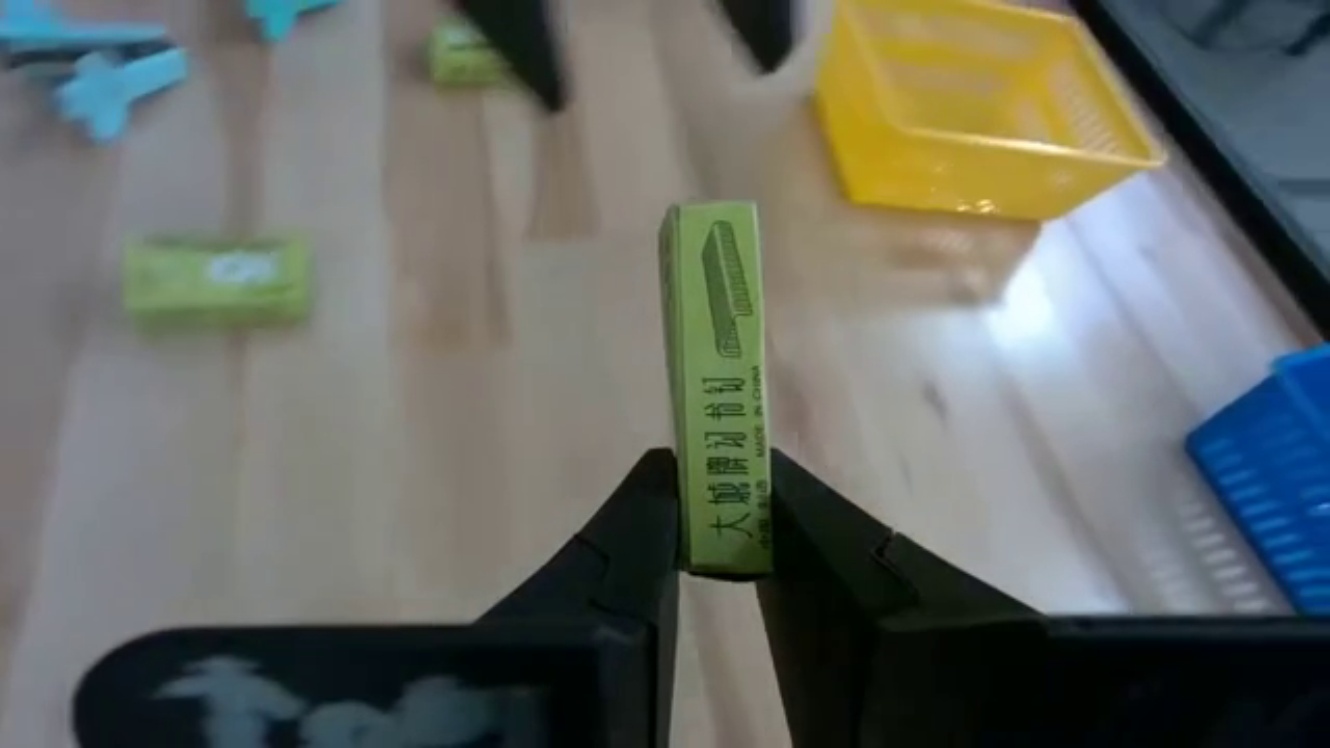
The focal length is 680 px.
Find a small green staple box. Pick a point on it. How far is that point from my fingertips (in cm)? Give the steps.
Where the fingertips would meet: at (726, 484), depth ≈ 10.9 cm
Small green staple box: at (713, 375), depth ≈ 9.2 cm
Ahead = object depth - fingertip depth = 9.2 - 10.9 = -1.7 cm
Right of the fingertips ≈ -0.3 cm
Down from the fingertips ≈ -1.8 cm
Total distance = √(ahead² + right² + down²) = √((-1.7)² + (-0.3)² + (-1.8)²) = 2.5 cm
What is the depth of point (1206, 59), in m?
2.507
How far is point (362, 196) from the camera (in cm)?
26.4
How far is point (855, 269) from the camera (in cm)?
31.2
